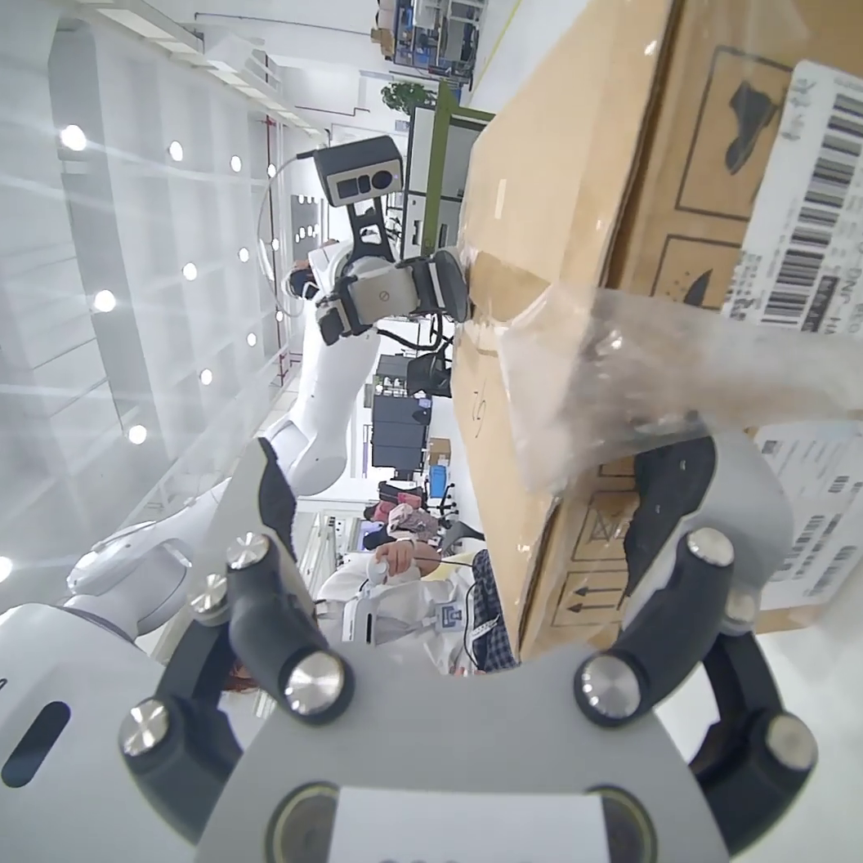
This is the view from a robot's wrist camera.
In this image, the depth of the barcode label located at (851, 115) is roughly 3.0 in.
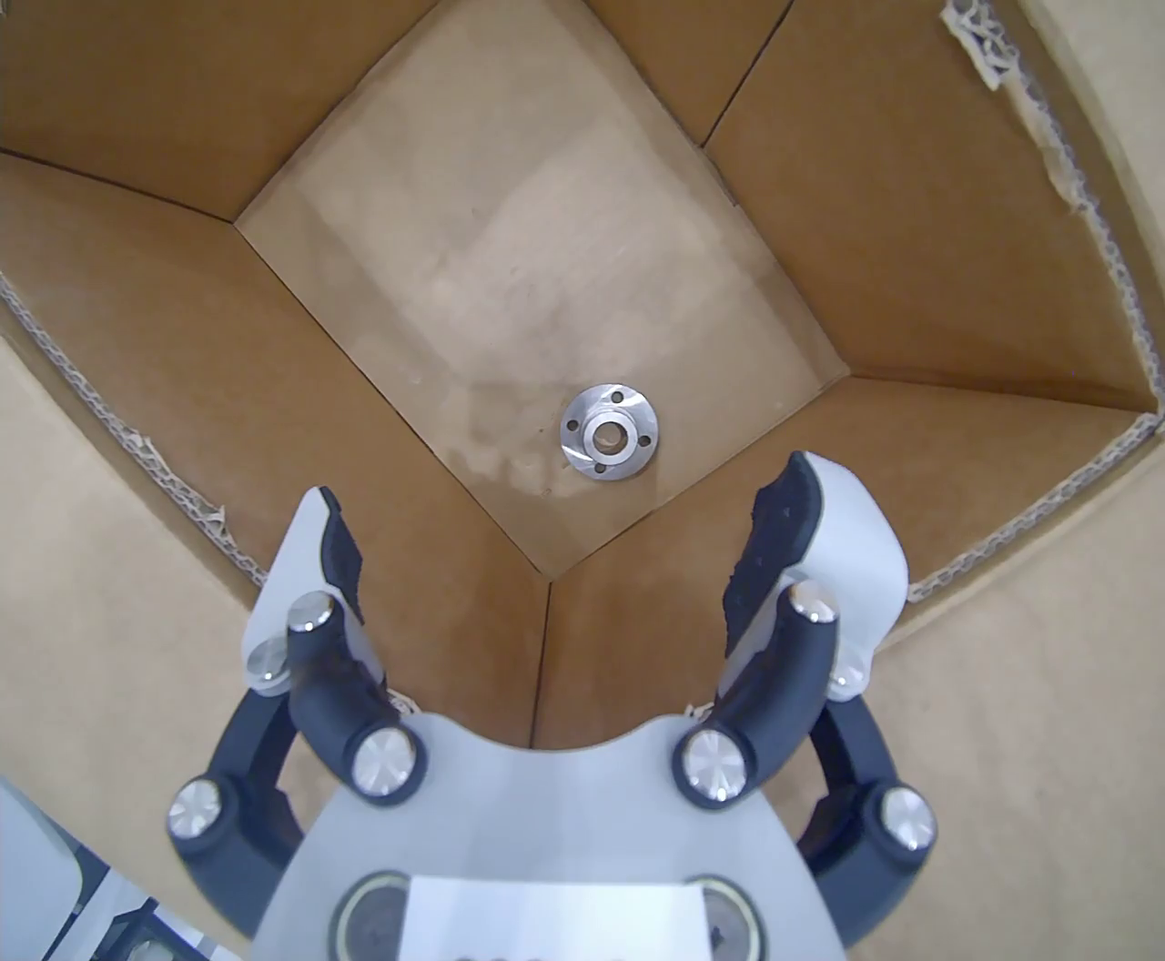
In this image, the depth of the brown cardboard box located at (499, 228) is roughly 9.1 in.
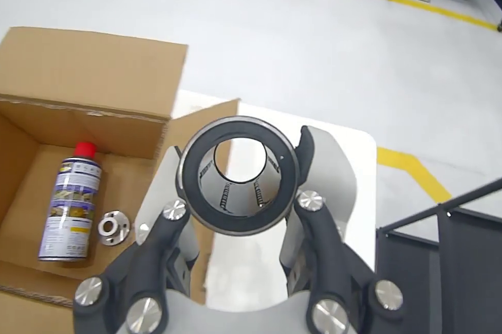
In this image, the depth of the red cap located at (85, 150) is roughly 16.4 in.
